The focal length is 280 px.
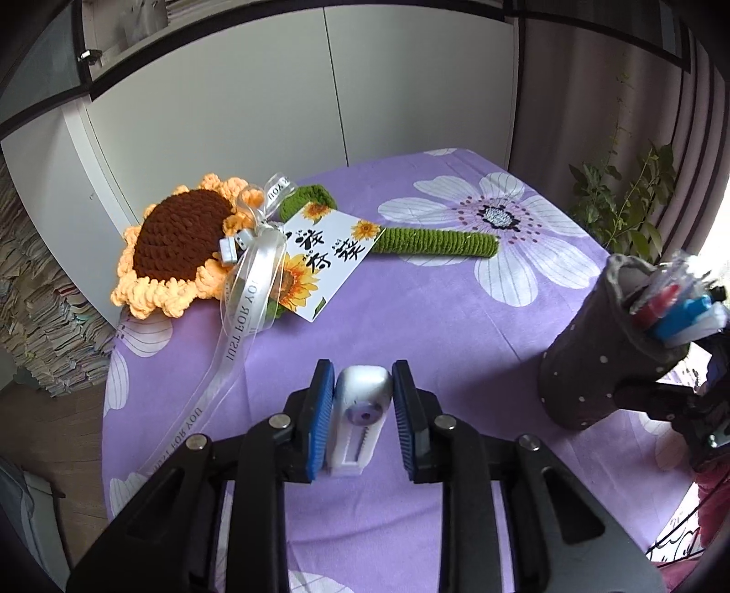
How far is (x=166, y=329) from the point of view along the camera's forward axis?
0.232m

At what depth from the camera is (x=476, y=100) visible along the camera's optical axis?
56.6cm

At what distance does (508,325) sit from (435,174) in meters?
0.260

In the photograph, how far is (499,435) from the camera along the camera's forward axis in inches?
5.88

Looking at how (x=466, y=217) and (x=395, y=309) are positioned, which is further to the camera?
(x=466, y=217)

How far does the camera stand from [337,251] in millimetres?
233

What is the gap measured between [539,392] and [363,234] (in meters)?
0.191

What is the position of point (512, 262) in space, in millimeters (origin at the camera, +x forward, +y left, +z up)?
(243, -141, 34)

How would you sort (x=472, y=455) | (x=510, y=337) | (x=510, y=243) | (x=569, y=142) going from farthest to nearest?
(x=569, y=142) → (x=510, y=243) → (x=510, y=337) → (x=472, y=455)

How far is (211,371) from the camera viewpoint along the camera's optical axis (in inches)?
7.75

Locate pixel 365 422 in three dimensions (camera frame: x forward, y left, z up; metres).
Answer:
(0.110, 0.001, -0.052)

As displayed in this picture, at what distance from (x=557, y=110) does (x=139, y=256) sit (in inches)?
37.71

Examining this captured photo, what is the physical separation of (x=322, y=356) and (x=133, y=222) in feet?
1.992

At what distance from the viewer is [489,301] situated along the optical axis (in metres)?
0.218

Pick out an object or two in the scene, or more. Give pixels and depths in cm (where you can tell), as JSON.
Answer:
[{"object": "purple floral tablecloth", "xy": [456, 342], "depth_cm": 19.8}, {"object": "green stem", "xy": [437, 240], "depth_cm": 24.2}, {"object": "crochet sunflower", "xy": [178, 241], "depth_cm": 21.8}, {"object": "printed card", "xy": [319, 260], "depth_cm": 22.8}, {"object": "leafy plant", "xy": [625, 205]}, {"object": "dotted pen holder", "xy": [588, 365], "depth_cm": 10.9}]

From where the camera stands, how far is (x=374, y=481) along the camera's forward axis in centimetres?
14.1

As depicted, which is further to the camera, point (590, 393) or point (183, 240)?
point (183, 240)

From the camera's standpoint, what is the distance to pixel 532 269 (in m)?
0.236
